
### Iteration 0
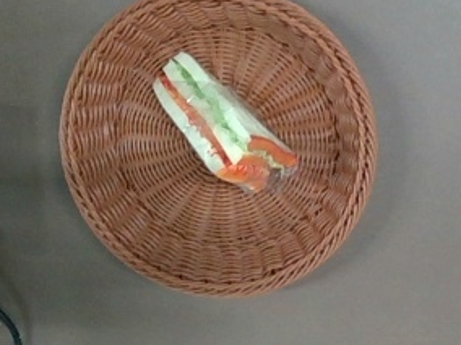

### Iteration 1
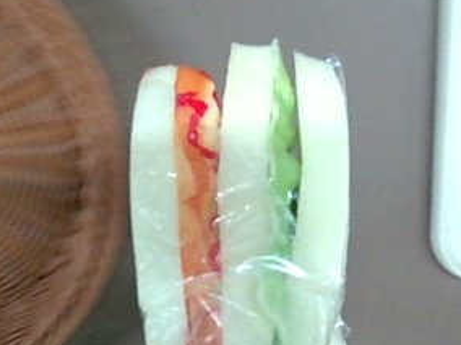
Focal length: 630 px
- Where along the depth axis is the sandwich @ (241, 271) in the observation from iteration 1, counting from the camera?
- It's about 13.3 centimeters away.
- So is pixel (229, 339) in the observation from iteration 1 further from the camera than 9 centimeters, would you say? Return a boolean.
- true
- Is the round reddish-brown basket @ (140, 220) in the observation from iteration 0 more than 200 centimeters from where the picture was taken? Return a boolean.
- false
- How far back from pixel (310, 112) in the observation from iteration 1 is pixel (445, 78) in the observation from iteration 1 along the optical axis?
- Pixel (445, 78) in the observation from iteration 1 is 24.4 centimeters farther back.
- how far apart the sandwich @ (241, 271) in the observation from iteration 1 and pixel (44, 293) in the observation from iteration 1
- It comes to 31.6 centimeters.
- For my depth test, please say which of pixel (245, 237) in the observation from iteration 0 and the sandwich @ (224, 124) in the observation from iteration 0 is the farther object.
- pixel (245, 237) in the observation from iteration 0
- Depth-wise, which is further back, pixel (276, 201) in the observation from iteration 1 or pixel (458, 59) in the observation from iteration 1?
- That's pixel (458, 59) in the observation from iteration 1.
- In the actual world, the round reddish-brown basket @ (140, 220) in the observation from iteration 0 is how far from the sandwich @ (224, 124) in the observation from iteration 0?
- ~17.1 centimeters
